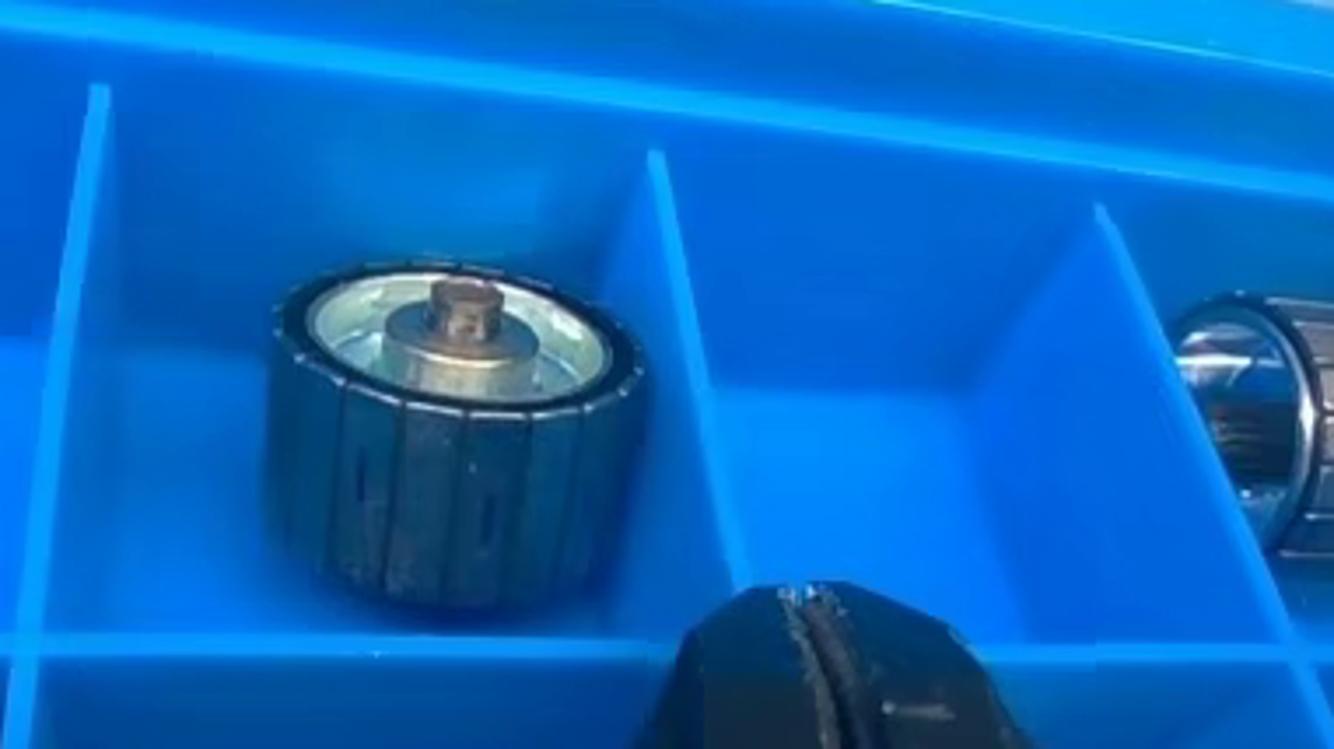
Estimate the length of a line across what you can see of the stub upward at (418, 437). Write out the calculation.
Actual size ≈ 3.2 cm
Endpoints: (271, 437), (635, 437)
Size in the image = 635 − 271 = 364 px
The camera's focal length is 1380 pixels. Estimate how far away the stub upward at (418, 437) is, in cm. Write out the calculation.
Distance from the camera = focal length × actual size ÷ size in the image = 1380 × 3.2 ÷ 364 = 12.1 cm
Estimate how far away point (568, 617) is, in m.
0.131
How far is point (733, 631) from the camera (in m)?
0.087
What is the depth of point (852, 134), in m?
0.133
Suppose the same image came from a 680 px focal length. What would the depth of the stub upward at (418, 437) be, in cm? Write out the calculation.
Distance from the camera = focal length × actual size ÷ size in the image = 680 × 3.2 ÷ 364 = 6.0 cm
